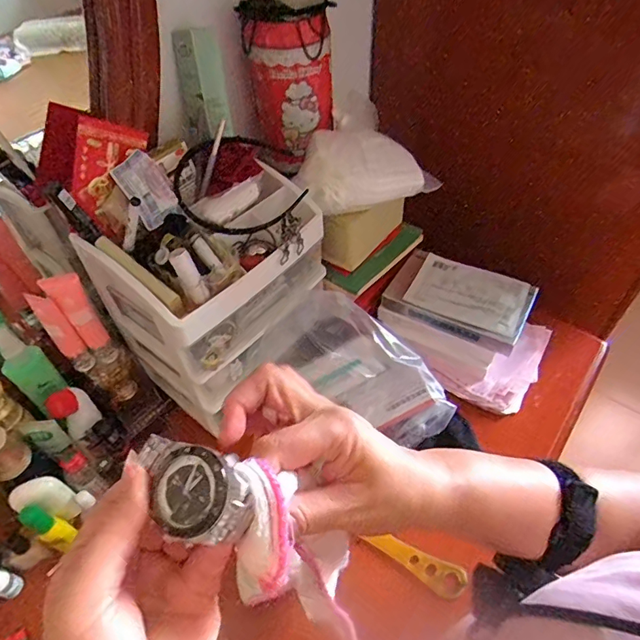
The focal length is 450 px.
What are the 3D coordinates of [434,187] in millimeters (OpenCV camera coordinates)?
(146, -170, 579)

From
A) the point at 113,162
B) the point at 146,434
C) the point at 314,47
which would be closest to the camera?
the point at 113,162

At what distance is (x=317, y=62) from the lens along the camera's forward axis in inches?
21.50

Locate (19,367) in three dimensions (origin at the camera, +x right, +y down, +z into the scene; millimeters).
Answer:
(-322, 51, 484)

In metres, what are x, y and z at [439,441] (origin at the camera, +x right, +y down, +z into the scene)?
(0.155, 0.158, 0.587)

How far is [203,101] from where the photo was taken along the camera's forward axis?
0.53 metres

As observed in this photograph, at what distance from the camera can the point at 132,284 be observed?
443mm

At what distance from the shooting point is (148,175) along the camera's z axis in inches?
18.80

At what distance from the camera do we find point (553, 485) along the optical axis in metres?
0.29

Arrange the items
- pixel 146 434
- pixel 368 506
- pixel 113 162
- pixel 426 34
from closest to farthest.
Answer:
pixel 368 506 → pixel 426 34 → pixel 113 162 → pixel 146 434

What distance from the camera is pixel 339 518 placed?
0.23m

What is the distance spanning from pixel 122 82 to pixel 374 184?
0.30 m

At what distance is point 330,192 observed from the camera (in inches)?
21.61

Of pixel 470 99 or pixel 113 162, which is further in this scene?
pixel 113 162

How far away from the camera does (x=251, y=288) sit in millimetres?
502

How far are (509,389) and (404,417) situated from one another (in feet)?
0.56

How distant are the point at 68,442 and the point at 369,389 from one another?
0.36 metres

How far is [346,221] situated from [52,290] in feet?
1.15

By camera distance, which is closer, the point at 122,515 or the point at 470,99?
the point at 122,515

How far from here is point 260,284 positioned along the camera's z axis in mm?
508

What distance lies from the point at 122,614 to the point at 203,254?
36.2 centimetres

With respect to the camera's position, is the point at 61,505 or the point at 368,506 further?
the point at 61,505

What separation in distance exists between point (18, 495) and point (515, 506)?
0.48 m
